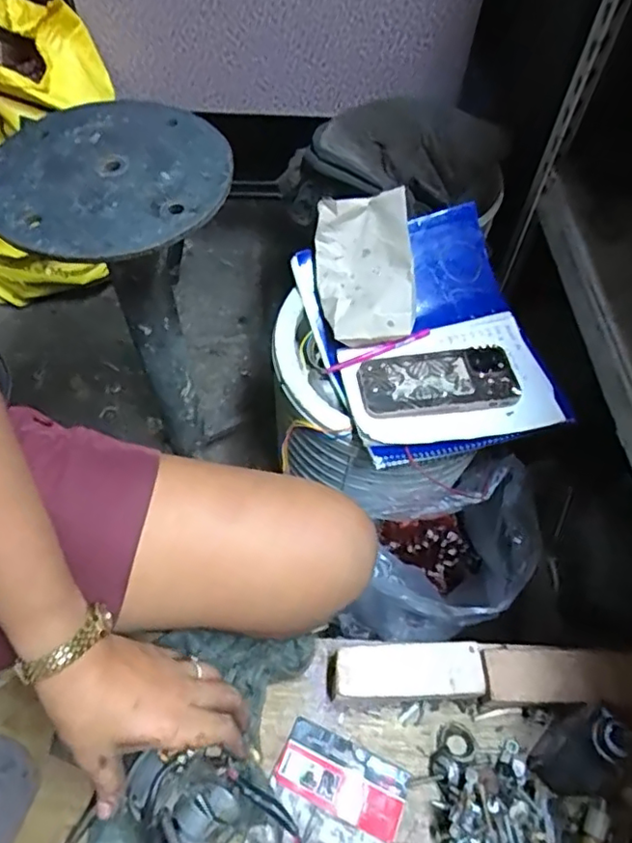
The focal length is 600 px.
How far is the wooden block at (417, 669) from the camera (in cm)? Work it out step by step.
Opposite edges: (328, 675), (484, 672)
True size ≈ 13.2 cm
Apparent size = √((484 - 328)² + (675 - 672)²) = 156 px
Depth = focal length · true size / apparent size = 600 · 13.2 / 156 = 50.8 cm
